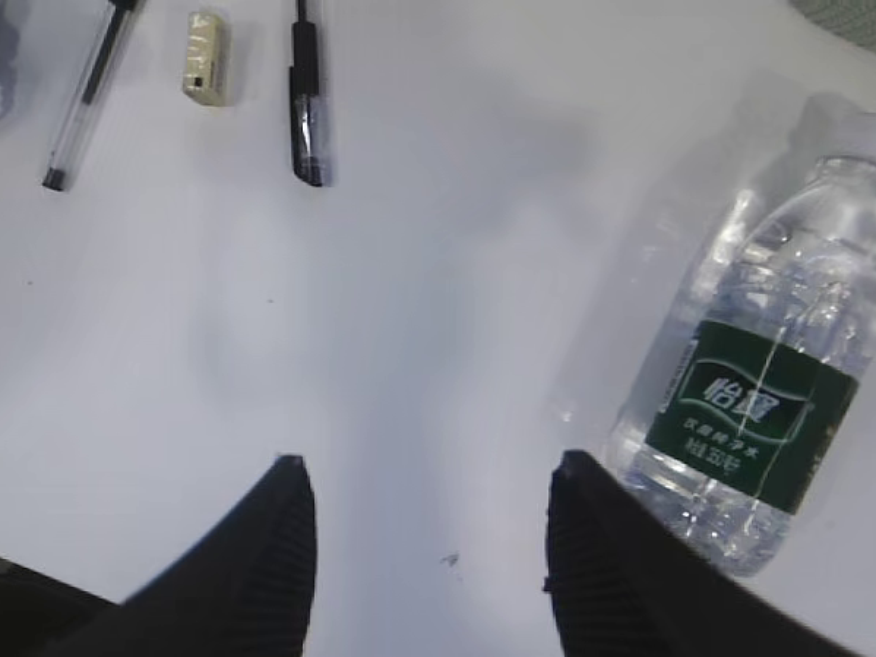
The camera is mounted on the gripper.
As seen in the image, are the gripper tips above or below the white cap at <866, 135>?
Below
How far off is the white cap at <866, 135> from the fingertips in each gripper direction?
0.166m right, 0.026m up, 0.168m forward
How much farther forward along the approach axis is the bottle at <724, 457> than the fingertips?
0.110m
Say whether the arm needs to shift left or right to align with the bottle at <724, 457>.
Right
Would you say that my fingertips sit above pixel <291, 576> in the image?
Yes
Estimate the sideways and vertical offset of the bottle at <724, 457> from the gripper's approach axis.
0.108m right, 0.076m down
